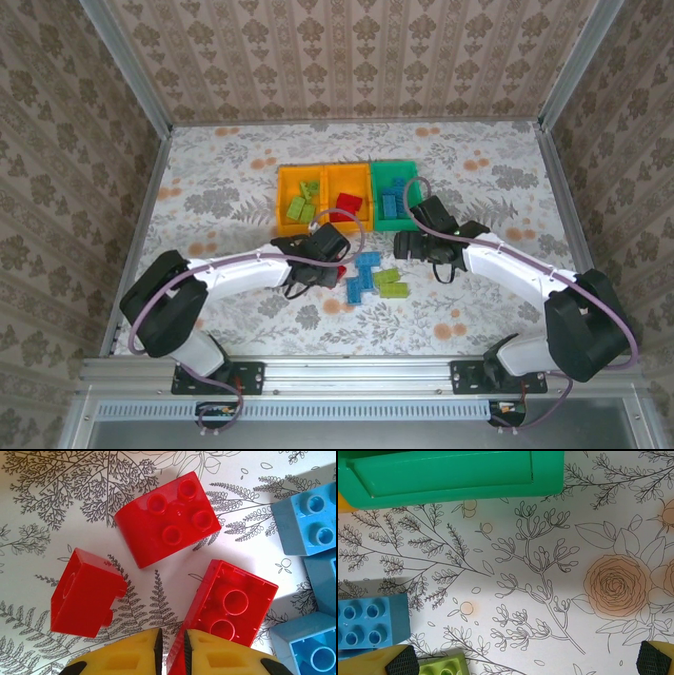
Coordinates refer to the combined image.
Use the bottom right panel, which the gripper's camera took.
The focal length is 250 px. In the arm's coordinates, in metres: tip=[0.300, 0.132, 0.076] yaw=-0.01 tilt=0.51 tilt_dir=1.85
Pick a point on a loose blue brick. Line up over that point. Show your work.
Loose blue brick: at (362, 621)
Where the gripper would land: (542, 621)
Error right in the picture ≈ -0.111 m
Error up in the picture ≈ 0.003 m
Picture right, in the arm's axes = (cos(yaw), sin(yaw)) = (cos(-0.01), sin(-0.01)) = (1.000, -0.010)
Picture up, in the arm's axes = (-sin(yaw), cos(yaw)) = (0.010, 1.000)
Move = error right × picture right + error up × picture up = -0.111 × (1.000, -0.010) + 0.003 × (0.010, 1.000) = (-0.111, 0.004) m
New position = tip + move = (0.300, 0.132) + (-0.111, 0.004) = (0.189, 0.136) m
Length of the move = √((-0.111)² + 0.004²) = 0.111 m
Lined up before moving (within 0.02 m)? 0.111 ≥ 0.02, so no
